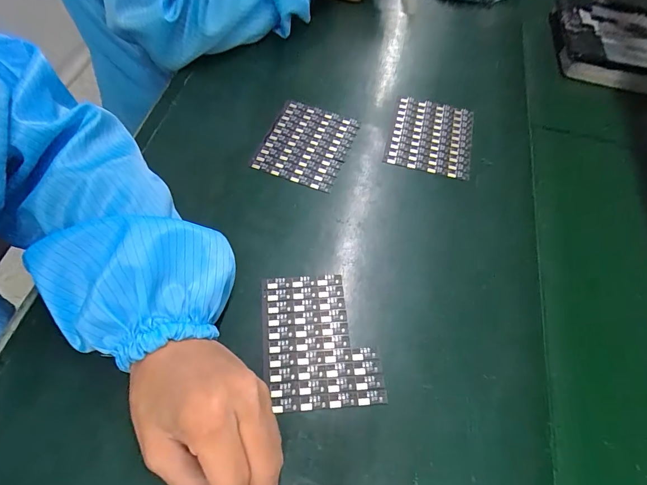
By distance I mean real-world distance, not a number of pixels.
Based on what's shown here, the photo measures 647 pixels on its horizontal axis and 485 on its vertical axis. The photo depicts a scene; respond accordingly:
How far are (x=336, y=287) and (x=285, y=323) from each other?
0.162 feet

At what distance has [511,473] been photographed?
23.4 centimetres

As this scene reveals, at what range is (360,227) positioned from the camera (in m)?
0.320

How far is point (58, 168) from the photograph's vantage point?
0.795 feet

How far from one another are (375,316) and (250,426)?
130mm

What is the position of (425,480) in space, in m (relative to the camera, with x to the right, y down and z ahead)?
(0.065, 0.151, 0.227)

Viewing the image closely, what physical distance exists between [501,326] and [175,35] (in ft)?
1.341

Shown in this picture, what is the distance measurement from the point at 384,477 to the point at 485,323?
0.457 feet

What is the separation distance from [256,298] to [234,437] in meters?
0.116

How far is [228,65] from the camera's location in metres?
0.511

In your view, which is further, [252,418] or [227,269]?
[227,269]

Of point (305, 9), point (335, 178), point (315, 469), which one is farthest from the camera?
point (305, 9)

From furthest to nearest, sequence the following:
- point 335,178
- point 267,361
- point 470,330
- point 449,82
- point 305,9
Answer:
point 449,82
point 305,9
point 335,178
point 470,330
point 267,361

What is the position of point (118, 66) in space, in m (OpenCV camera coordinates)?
(-0.327, -0.280, 0.585)

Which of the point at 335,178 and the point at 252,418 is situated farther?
the point at 335,178

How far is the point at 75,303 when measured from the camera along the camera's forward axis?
0.231 m

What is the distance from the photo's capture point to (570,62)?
47.8cm

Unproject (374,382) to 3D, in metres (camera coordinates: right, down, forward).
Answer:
(0.036, 0.099, 0.255)

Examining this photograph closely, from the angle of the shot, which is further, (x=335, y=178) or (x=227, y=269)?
(x=335, y=178)

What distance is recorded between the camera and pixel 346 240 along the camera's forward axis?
31.0 centimetres

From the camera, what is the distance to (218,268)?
0.249 m

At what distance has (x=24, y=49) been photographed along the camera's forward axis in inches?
10.52

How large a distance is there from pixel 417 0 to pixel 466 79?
0.178 m
